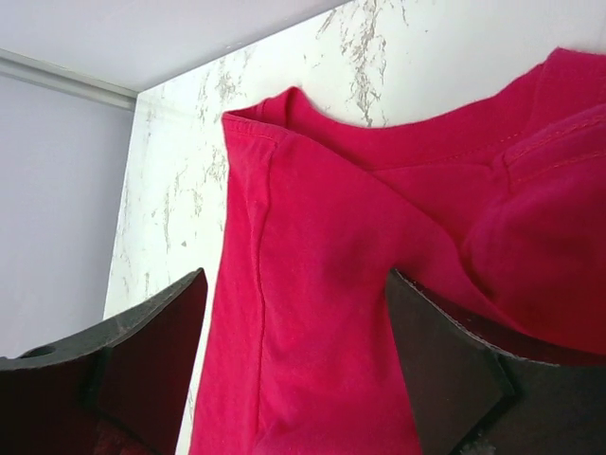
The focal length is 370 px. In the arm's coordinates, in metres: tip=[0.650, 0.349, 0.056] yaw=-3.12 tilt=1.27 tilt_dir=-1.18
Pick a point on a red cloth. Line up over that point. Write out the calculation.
Red cloth: pixel (480, 198)
Where the gripper would land: (340, 283)
Error right in the image ~ 0.065 m
Error up in the image ~ 0.024 m
Image right, in the arm's axes = (cos(yaw), sin(yaw)) = (cos(-3.12), sin(-3.12)) = (-1.000, -0.022)
Image up, in the arm's axes = (-sin(yaw), cos(yaw)) = (0.022, -1.000)
Move = error right * image right + error up * image up = 0.065 * (-1.000, -0.022) + 0.024 * (0.022, -1.000) = (-0.064, -0.025) m
New position = tip + move = (0.650, 0.349) + (-0.064, -0.025) = (0.586, 0.324) m
Length of the move = sqrt((-0.064)**2 + (-0.025)**2) = 0.069 m
Already lined up (within 0.02 m)? 0.069 >= 0.02, so no
